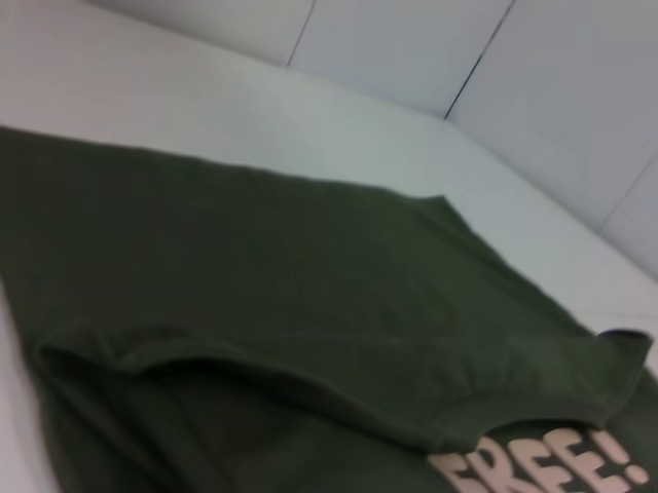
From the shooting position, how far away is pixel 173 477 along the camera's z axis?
10.14 inches

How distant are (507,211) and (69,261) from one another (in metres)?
0.606

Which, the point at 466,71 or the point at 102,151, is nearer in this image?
the point at 102,151

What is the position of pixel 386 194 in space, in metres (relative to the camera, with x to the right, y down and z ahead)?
(0.067, -0.058, 0.650)

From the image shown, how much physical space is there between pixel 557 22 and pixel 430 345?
0.780m

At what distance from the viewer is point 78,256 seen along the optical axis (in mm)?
349

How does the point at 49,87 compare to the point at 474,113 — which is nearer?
the point at 49,87

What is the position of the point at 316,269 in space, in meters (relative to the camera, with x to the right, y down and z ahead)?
(-0.004, 0.014, 0.453)

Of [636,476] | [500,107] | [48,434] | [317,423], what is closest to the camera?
[48,434]

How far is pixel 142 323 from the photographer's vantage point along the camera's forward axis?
0.325m

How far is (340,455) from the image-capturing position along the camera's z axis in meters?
0.305

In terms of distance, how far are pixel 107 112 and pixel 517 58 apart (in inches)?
29.78

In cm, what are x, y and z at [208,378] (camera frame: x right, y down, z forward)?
(-5.6, 6.3, 30.8)

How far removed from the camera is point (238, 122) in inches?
25.48

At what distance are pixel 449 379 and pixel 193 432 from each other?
0.606ft

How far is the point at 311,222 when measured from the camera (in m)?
0.516

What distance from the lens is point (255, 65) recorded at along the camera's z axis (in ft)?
2.861

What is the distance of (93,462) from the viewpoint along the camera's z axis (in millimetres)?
248

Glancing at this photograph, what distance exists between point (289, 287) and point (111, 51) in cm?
38.9

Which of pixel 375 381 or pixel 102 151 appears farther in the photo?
pixel 102 151

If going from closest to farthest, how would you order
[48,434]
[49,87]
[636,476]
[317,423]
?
[48,434] → [317,423] → [636,476] → [49,87]

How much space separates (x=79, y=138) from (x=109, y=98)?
0.102m

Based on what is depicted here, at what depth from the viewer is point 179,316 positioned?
34.2 centimetres
